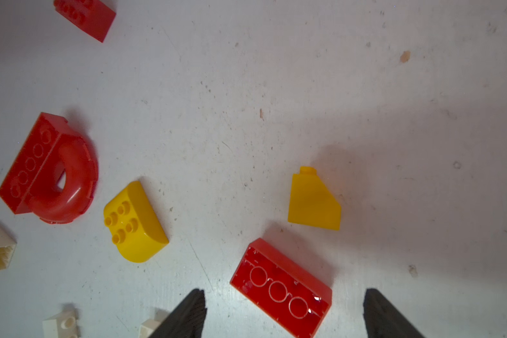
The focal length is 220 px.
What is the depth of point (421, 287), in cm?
14.5
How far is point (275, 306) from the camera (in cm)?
14.8
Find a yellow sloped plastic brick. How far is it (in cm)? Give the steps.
Position in the image: (314, 200)
Opposite edges: (290, 194), (336, 200)
Span in the image = √((336 − 290)² + (200 − 194)²) = 46 px
True span ≈ 2.9 cm
Distance = focal length × true span ÷ span in the image = 220 × 2.9 ÷ 46 = 13.9 cm
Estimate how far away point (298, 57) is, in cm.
17.3
